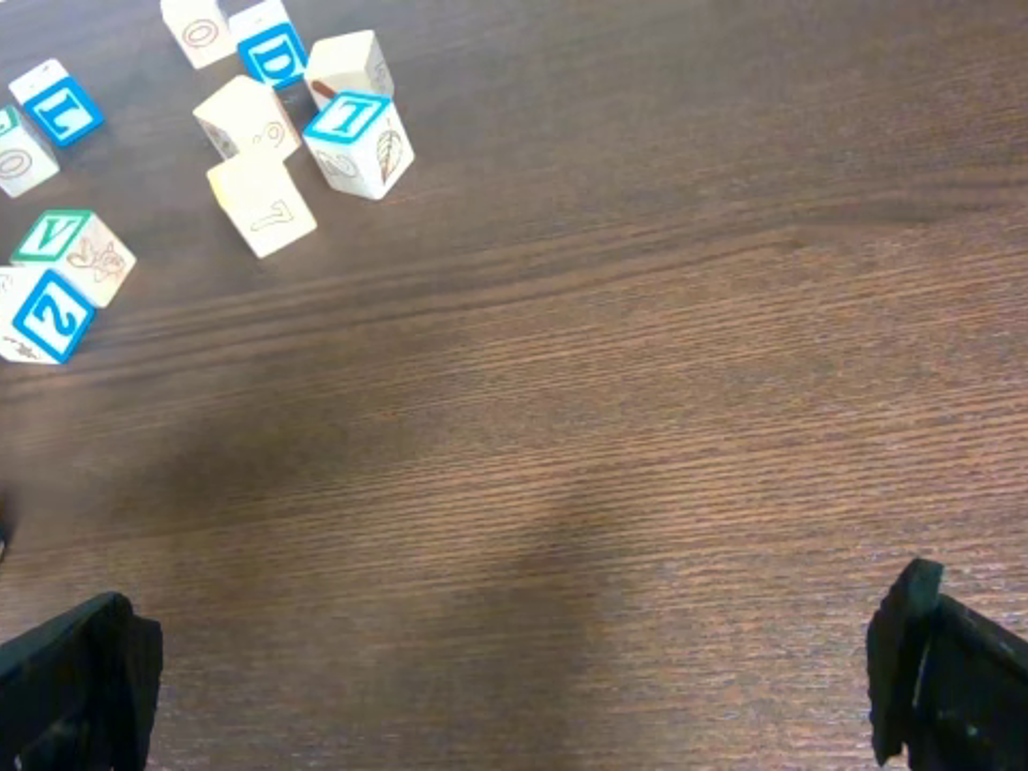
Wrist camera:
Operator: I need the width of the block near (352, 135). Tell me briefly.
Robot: I'd say 39 mm.
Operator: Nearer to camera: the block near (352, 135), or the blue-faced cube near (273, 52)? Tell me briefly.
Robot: The block is in front.
